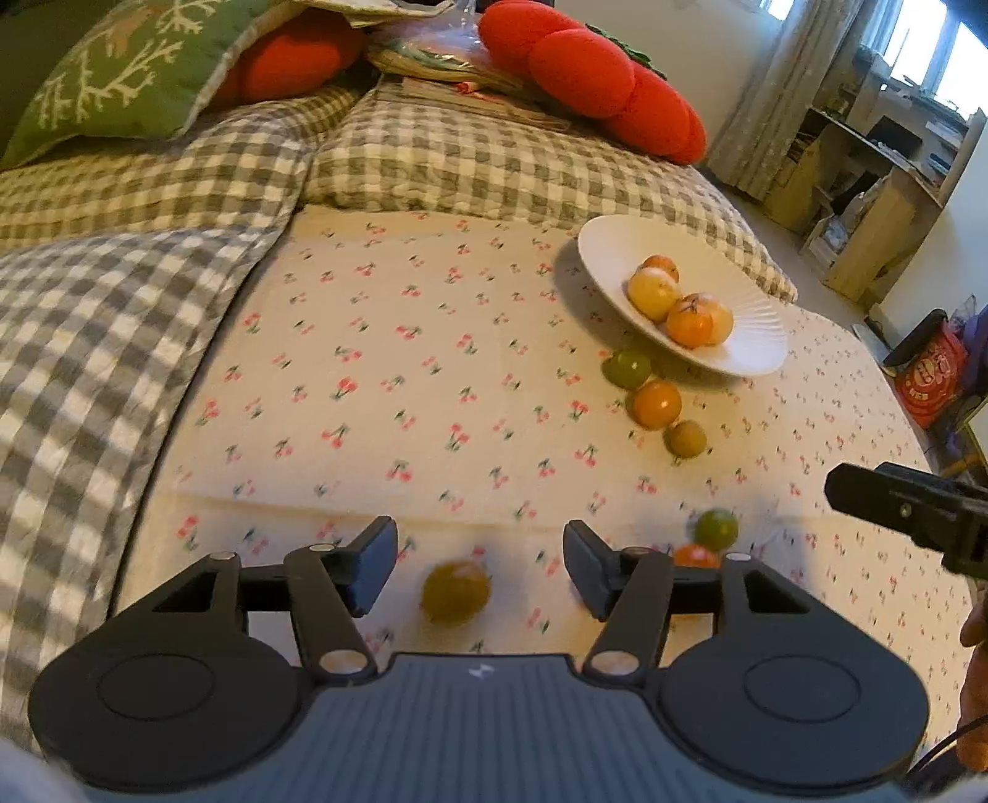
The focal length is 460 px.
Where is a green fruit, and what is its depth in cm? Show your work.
Location: (625, 369)
Opposite edges: (608, 358), (646, 379)
Apparent size = √((646 − 608)² + (379 − 358)²) = 43 px
Real size ≈ 3.1 cm
Distance from the camera = focal length × real size ÷ apparent size = 460 × 3.1 ÷ 43 = 33.2 cm
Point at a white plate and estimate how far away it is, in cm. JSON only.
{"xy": [615, 243], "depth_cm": 39.1}
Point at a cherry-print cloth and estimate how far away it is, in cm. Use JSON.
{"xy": [406, 366], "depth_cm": 29.6}
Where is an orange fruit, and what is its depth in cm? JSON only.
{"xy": [656, 405], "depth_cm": 29.4}
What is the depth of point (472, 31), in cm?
49.4
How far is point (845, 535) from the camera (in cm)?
28.9
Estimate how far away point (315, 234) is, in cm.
36.3
